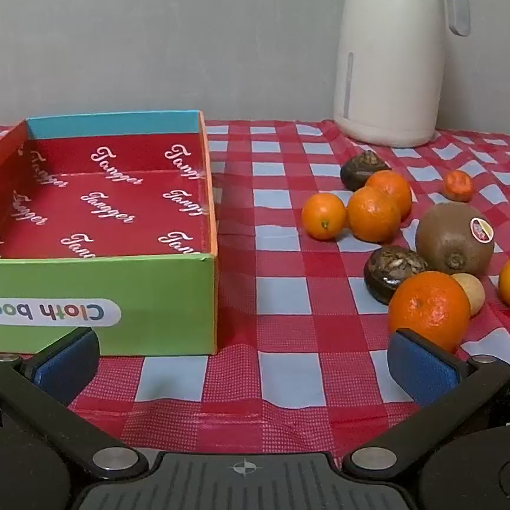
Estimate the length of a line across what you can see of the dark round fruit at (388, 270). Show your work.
Real size ≈ 3.2 cm
Endpoints: (367, 288), (411, 251)
Size in pixels = √((411 - 367)² + (288 - 251)²) = 57 px
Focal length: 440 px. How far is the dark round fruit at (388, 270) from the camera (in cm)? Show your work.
Distance from the camera = focal length · real size / size in pixels = 440 · 3.2 / 57 = 24.7 cm
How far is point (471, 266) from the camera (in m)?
0.232
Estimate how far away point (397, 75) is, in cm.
42.4
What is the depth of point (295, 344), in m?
0.208
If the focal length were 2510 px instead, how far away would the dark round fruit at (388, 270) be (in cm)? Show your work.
Distance from the camera = focal length · real size / size in pixels = 2510 · 3.2 / 57 = 140.9 cm
